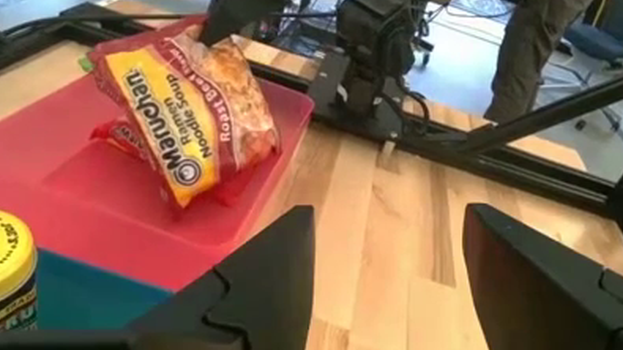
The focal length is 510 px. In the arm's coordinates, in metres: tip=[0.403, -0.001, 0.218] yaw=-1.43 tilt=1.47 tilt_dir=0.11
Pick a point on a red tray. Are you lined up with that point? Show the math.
Red tray: pixel (79, 172)
Where the gripper would land if lowered vertically: below the image
Offset right in the image ~ -0.185 m
Offset up in the image ~ 0.281 m
Image right, in the arm's axes = (cos(yaw), sin(yaw)) = (cos(-1.43), sin(-1.43)) = (0.140, -0.990)
Image up, in the arm's axes = (-sin(yaw), cos(yaw)) = (0.990, 0.140)
Move = offset right * image right + offset up * image up = -0.185 * (0.140, -0.990) + 0.281 * (0.990, 0.140) = (0.252, 0.222) m
New position = tip + move = (0.403, -0.001) + (0.252, 0.222) = (0.655, 0.221) m
Distance to move = sqrt(0.252**2 + 0.222**2) = 0.336 m
Lined up (within 0.02 m)? 0.336 >= 0.02, so no
